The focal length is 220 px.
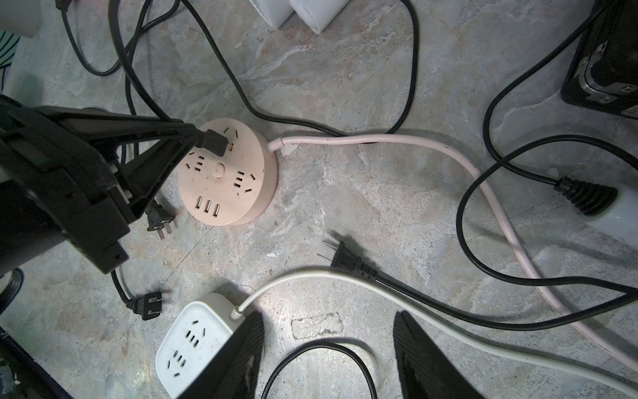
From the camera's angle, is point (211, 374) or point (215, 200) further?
point (215, 200)

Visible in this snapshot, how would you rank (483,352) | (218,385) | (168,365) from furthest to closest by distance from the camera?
1. (168,365)
2. (483,352)
3. (218,385)

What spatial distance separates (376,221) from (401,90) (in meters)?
0.126

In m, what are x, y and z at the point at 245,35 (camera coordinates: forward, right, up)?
(0.278, -0.099, 0.188)

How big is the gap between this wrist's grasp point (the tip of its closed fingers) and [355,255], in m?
0.136

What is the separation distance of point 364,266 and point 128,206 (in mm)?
185

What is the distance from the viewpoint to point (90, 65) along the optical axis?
342 millimetres

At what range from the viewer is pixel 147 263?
29.1 centimetres

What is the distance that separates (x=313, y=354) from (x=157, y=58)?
40.5cm

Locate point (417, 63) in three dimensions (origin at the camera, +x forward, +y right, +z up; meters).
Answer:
(0.225, 0.093, 0.126)

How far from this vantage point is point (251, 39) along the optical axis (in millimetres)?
276

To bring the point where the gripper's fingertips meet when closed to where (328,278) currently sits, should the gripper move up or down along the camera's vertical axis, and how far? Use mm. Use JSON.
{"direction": "down", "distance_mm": 28}

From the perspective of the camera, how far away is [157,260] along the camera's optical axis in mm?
286

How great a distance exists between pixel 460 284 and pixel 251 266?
0.212m

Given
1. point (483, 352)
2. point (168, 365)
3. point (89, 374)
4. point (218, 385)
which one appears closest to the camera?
point (218, 385)

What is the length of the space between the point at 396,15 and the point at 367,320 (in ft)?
0.961

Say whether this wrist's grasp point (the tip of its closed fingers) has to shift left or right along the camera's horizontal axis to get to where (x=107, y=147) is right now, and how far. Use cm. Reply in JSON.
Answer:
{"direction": "left", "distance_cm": 12.9}

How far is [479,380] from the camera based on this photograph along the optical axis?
0.644 feet

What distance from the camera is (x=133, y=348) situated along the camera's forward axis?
286 mm

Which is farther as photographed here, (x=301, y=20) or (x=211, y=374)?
(x=301, y=20)

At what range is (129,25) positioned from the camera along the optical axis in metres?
0.328

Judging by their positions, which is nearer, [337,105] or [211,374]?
[211,374]

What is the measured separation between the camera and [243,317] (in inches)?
9.52

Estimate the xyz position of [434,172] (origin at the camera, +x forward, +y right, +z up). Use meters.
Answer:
(0.216, 0.106, 0.022)

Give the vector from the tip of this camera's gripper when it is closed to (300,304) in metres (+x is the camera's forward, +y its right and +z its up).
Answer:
(0.143, -0.026, -0.055)

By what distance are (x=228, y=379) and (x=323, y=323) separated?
0.175 meters

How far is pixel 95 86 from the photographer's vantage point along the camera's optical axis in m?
0.337
